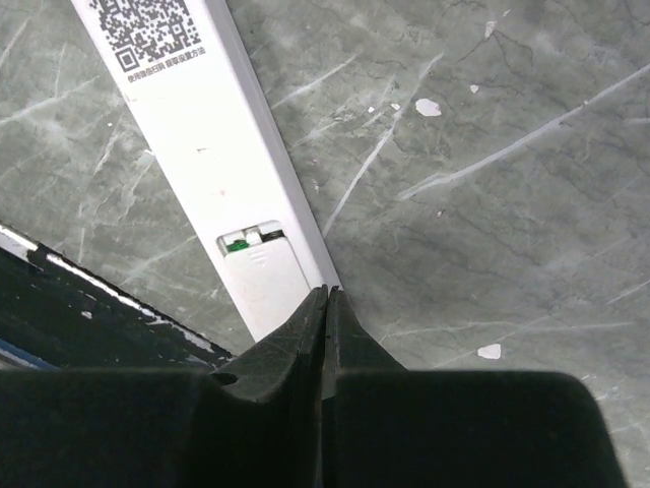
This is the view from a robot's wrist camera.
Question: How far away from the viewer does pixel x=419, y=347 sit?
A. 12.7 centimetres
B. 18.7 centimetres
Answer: B. 18.7 centimetres

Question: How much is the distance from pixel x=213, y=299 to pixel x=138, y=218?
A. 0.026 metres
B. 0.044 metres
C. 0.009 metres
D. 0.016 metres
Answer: B. 0.044 metres

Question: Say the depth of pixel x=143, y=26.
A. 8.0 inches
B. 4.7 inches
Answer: B. 4.7 inches

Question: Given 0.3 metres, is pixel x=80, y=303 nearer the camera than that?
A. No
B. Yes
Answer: B. Yes

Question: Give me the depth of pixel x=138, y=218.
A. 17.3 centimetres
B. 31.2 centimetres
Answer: A. 17.3 centimetres

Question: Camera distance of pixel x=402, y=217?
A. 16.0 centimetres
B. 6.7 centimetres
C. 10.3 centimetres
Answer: A. 16.0 centimetres

